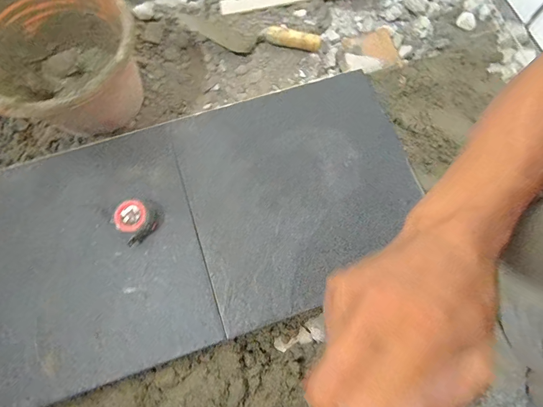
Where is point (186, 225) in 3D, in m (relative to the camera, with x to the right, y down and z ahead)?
(-0.145, 0.037, 0.546)

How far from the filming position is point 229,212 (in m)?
0.55

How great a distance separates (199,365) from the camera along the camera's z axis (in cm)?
49.4

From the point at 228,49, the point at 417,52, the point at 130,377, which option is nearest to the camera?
the point at 130,377

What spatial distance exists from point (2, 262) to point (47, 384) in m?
0.20

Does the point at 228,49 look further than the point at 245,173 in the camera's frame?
Yes

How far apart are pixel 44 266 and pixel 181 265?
0.22 metres

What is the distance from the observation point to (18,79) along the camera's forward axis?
595 mm

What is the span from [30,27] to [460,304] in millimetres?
783

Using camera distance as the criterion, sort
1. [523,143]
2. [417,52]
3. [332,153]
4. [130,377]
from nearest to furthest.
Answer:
[523,143] → [130,377] → [332,153] → [417,52]

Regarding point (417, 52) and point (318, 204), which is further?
point (417, 52)

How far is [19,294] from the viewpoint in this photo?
50.4 centimetres

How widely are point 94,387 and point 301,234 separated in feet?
1.29

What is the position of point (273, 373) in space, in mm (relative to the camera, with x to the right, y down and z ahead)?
(3, 266, 499)

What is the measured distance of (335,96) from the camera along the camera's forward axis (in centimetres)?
62.6

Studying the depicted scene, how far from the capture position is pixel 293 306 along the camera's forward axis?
505 millimetres

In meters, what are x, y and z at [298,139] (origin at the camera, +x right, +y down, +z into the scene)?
(0.050, -0.119, 0.595)

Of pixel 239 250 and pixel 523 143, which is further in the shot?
pixel 239 250

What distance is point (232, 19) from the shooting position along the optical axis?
0.77m

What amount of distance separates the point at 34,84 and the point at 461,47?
90.8 cm

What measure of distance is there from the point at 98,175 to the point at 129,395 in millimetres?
360

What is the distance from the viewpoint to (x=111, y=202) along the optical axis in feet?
1.81

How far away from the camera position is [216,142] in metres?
0.59
